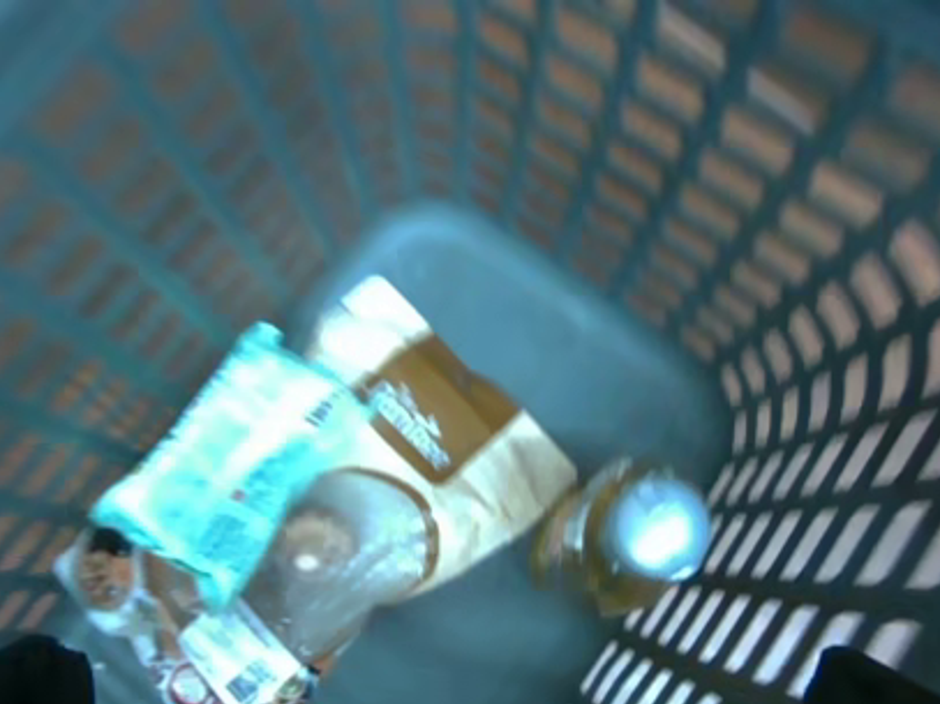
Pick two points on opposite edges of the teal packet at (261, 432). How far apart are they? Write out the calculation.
Real size: about 11.4 cm
Edge pixels: (161, 555), (316, 365)
Size in the image = sqrt((316 - 161)^2 + (555 - 365)^2) = 245 px
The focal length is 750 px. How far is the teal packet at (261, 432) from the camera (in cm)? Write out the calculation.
Depth = focal length * real size / size in the image = 750 * 11.4 / 245 = 34.9 cm
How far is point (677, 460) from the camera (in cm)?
39.4
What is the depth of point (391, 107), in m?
0.343
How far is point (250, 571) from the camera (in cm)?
35.3
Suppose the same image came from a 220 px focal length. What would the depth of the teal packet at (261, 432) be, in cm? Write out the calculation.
Depth = focal length * real size / size in the image = 220 * 11.4 / 245 = 10.2 cm
